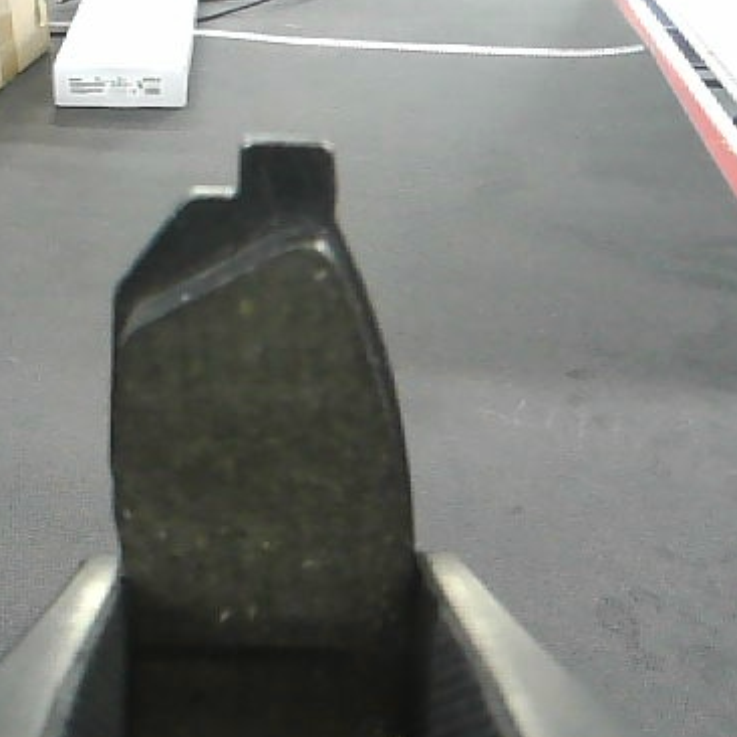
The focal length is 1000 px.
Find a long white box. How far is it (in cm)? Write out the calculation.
Pixel: (123, 55)
Opposite edges: (71, 25), (194, 25)
Size in pixels = 194 - 71 = 123 px
True size ~ 14.0 cm
Distance = focal length * true size / size in pixels = 1000 * 14.0 / 123 = 113.8 cm
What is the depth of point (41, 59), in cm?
119.2
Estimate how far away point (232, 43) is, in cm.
126.7
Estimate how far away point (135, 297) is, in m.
0.115
